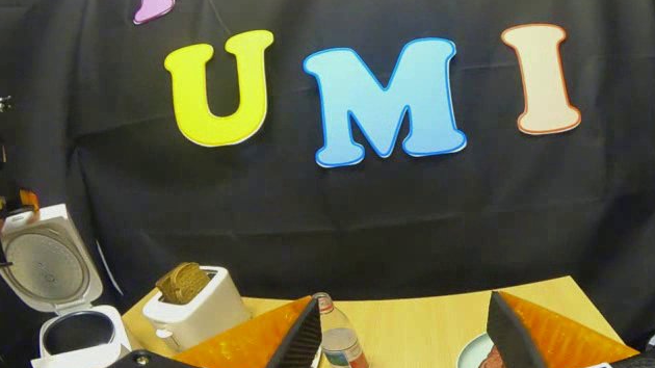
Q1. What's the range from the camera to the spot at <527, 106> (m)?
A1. 0.640 m

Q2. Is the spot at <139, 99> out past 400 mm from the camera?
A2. yep

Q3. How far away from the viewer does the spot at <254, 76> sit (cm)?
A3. 79.0 cm

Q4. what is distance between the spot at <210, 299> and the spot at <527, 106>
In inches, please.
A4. 32.3 in

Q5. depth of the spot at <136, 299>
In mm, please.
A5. 977 mm

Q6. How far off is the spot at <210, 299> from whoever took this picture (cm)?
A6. 59.4 cm

